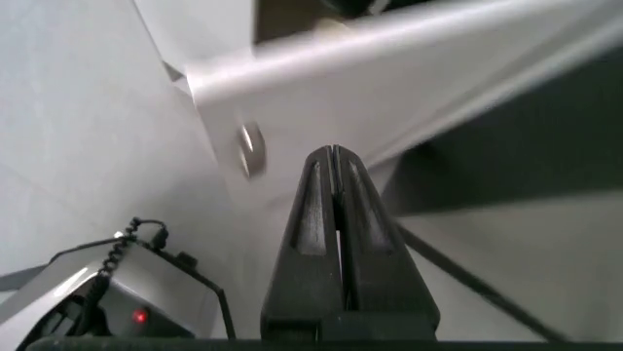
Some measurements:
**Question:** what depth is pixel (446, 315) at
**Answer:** around 95.8 cm

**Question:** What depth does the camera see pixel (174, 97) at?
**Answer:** around 88.3 cm

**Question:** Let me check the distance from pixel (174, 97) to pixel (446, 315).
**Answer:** around 101.7 cm

